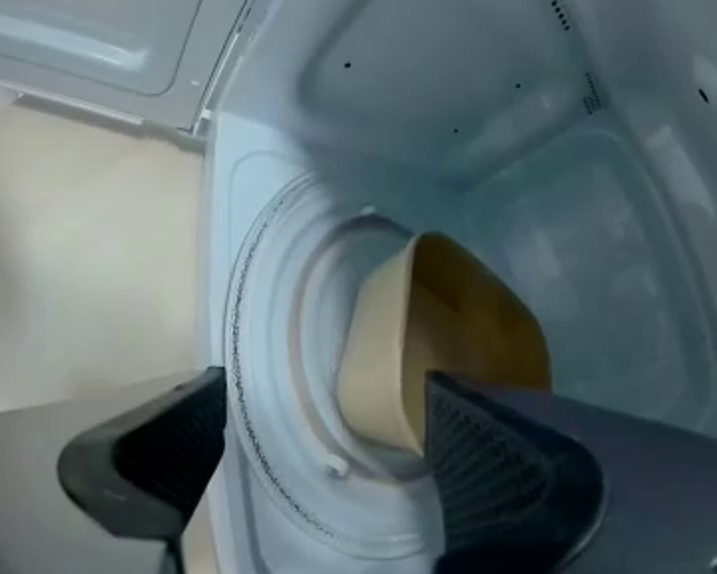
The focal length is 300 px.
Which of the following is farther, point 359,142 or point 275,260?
point 359,142

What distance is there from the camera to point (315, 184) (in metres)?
0.189

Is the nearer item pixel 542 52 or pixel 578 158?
pixel 542 52

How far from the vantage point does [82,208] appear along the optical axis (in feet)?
0.418

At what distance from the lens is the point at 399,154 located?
247mm

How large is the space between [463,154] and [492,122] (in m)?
0.041

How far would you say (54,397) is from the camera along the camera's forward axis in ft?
0.347

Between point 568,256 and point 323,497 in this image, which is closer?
point 323,497

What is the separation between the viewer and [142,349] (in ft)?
0.460

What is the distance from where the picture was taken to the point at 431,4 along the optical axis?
124 mm

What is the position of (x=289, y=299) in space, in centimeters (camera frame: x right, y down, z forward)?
(-3.6, 0.8, 15.9)

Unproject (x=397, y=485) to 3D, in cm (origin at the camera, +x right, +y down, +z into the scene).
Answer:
(2.5, 11.9, 17.3)

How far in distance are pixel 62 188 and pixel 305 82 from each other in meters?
0.164

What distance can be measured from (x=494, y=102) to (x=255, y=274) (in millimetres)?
223

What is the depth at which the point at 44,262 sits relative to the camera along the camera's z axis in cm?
11.1

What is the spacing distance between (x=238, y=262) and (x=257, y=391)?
0.063m

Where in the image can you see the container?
[471, 319]

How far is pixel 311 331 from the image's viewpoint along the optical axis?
0.164 metres
